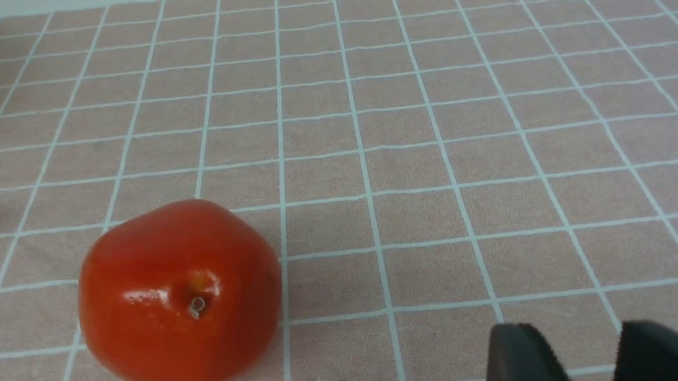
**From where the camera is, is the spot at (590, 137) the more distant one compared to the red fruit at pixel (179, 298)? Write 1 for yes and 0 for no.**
1

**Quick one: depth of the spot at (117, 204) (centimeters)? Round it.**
around 34 centimeters

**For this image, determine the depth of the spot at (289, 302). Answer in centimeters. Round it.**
around 29 centimeters

